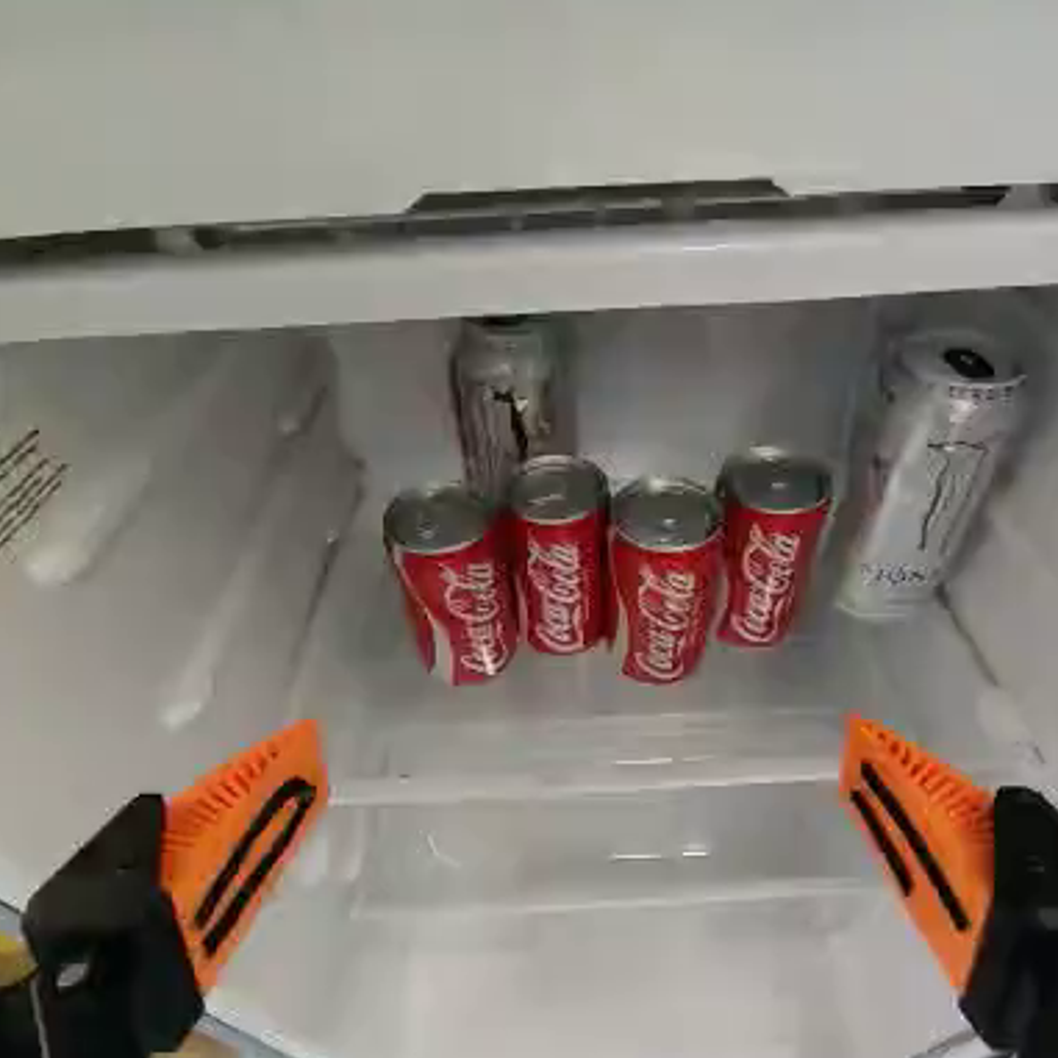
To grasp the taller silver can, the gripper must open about 2 inches.
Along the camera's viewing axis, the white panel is 5 inches out.
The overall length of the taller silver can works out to 6 inches.
